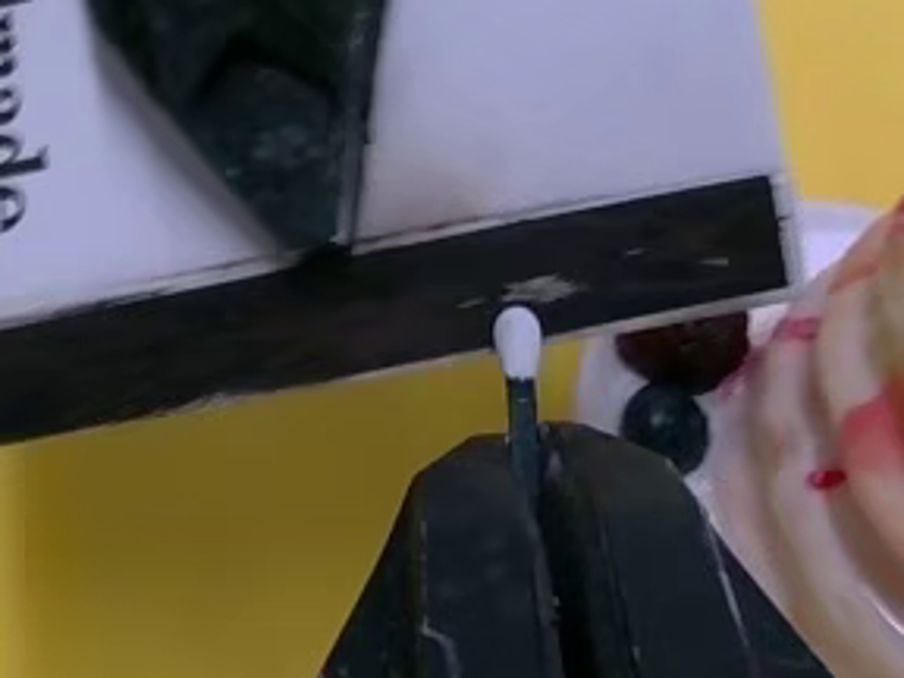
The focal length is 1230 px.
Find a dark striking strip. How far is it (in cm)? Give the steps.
Pixel: (695, 249)
Opposite edges: (338, 258), (360, 375)
Span in the image = sqrt((360 - 338)^2 + (375 - 258)^2) = 119 px
True span ≈ 1.1 cm
Depth = focal length * true span / span in the image = 1230 * 1.1 / 119 = 11.4 cm
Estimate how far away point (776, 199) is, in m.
0.112
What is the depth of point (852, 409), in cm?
15.9
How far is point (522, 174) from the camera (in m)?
0.112
